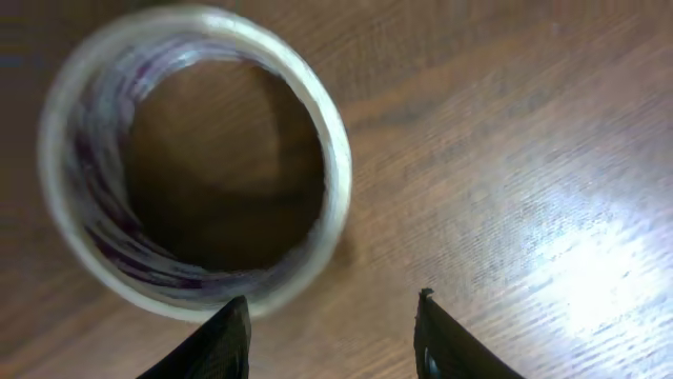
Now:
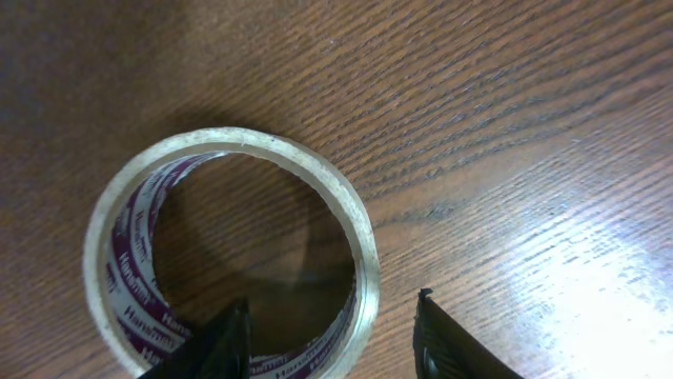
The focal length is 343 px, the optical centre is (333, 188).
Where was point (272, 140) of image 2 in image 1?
[236, 25]
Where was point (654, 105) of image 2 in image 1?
out of view
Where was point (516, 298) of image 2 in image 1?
[498, 202]
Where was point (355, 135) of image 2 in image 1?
[326, 33]
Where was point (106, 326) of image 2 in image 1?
[75, 233]
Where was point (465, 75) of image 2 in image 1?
out of view
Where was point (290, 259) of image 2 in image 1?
[264, 170]
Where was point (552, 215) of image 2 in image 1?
[533, 111]
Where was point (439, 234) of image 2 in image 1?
[416, 136]
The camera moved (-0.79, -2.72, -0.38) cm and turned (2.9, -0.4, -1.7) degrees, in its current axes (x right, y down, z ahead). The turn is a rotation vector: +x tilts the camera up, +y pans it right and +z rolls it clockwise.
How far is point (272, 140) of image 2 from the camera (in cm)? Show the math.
Same point in image 1: (236, 25)
Lens distortion: small
Without the rotation = (236, 25) rotated by (-2.9, 0.4, 1.7) degrees = (245, 43)
Shift in y = 43 − 140 = -97 px
Pixels from centre = 43 − 188 = -145 px
Depth = (focal length × move down − pixels from centre × move ahead) / shift = (343 × (-2.72) − (-145) × (-0.38)) / (-97) = (-932.96 − 55.1) / (-97) = -988.06 / (-97) = 10.2 cm
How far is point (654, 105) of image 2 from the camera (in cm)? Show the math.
Same point in image 1: out of view, so can't triangulate
Depth by eye ≈ 11.3 cm
